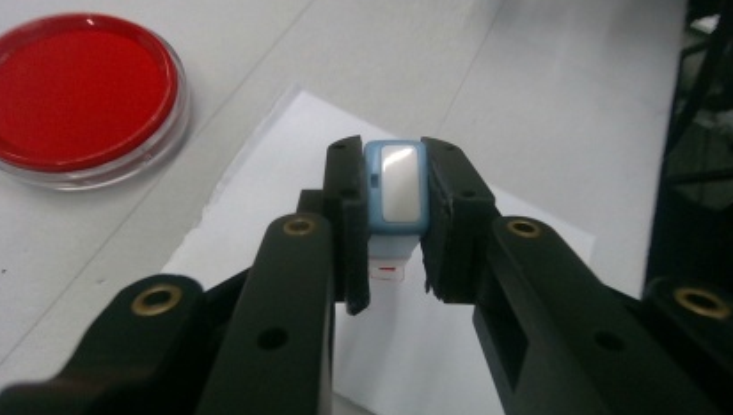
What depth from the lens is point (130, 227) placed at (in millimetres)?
145

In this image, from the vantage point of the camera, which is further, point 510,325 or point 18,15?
point 18,15

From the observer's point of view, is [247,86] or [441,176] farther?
[247,86]

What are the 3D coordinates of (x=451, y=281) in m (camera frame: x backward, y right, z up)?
(-0.092, 0.020, -0.017)

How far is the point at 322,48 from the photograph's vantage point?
19.3 centimetres

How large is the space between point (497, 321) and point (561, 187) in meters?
0.125

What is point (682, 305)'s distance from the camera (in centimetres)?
6.2

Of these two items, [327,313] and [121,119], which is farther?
[121,119]

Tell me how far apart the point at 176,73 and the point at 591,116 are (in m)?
0.203

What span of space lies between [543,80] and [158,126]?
0.190 m

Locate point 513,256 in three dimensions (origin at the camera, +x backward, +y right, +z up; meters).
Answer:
(-0.071, 0.027, -0.009)

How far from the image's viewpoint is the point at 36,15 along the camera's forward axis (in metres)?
0.176

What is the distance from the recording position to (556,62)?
21.4cm

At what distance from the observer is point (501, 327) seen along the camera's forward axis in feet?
0.261

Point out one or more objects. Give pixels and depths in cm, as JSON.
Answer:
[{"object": "red dish", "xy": [77, 91], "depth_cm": 15.0}]

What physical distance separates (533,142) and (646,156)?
6.3 centimetres

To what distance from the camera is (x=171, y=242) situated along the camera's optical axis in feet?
0.477

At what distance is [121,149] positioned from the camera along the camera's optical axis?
0.142 meters
